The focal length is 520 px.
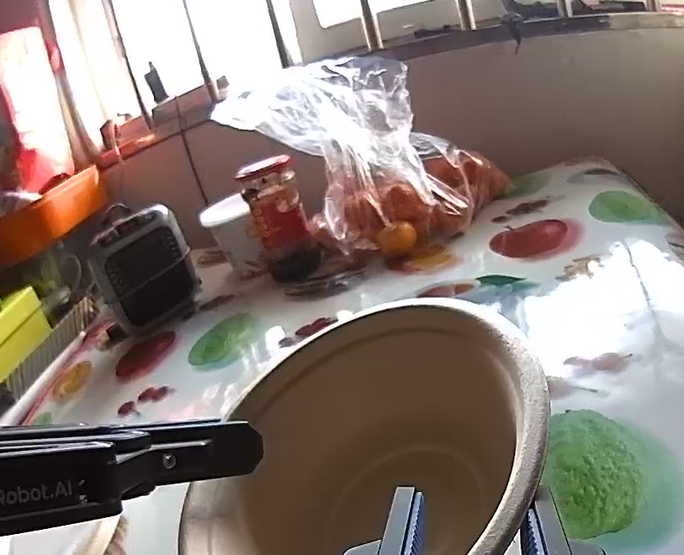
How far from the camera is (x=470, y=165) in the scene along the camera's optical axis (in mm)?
591

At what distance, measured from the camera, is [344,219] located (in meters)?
0.591

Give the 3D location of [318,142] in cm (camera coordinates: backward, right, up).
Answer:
(-60.7, -3.3, 16.1)

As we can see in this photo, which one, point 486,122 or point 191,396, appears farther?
point 486,122

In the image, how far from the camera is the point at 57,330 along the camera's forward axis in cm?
71.1

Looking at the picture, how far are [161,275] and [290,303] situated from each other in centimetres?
18.3

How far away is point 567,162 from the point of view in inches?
26.25

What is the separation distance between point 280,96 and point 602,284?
436 mm

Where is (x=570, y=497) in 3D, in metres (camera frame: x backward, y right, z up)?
(-0.225, 0.113, -0.110)

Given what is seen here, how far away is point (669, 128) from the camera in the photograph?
25.26 inches

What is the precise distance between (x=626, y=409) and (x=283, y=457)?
20.1cm

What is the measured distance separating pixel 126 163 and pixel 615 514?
0.929 m

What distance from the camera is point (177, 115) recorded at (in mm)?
851

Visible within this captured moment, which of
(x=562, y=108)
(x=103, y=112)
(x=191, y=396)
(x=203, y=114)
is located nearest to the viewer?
(x=191, y=396)

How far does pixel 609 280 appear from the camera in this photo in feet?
1.251

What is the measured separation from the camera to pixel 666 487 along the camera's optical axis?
0.665 feet

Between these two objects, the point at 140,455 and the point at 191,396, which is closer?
the point at 140,455

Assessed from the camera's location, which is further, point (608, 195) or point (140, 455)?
point (608, 195)

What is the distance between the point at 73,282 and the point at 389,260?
590mm

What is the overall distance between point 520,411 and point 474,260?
1.272 feet

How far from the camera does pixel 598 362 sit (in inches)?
12.03

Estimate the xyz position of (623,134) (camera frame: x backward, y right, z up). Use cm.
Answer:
(-66.7, 39.6, 22.7)

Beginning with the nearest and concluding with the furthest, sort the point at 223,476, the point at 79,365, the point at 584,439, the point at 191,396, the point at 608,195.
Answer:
the point at 223,476 → the point at 584,439 → the point at 191,396 → the point at 608,195 → the point at 79,365
